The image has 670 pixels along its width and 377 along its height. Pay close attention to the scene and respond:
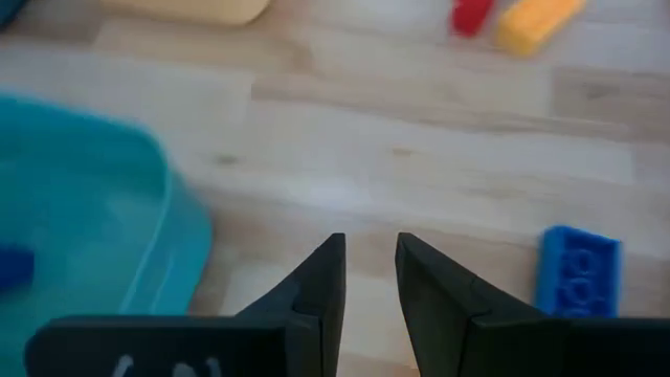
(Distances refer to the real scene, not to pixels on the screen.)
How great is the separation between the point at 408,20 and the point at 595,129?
15.8cm

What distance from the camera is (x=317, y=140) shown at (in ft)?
0.798

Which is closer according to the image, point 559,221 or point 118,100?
point 559,221

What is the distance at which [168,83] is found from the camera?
0.884ft

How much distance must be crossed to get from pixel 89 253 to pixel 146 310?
0.110m

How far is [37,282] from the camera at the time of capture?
0.725 ft

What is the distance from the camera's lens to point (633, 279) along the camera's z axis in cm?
19.9

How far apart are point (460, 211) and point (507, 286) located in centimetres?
5.2

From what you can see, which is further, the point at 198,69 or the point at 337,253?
the point at 198,69

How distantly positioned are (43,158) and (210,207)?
0.393 ft

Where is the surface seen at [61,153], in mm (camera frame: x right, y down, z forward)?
(-181, -24, 219)

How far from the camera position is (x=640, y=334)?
0.035m

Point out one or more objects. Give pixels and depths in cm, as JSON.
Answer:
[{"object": "blue brick", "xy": [579, 271], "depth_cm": 18.8}]

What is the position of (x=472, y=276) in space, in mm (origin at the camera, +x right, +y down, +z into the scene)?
(30, 19, 75)

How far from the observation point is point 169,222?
154mm

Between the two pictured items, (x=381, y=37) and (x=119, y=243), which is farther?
(x=381, y=37)

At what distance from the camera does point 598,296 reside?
0.602 feet

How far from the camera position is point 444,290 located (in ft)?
0.226
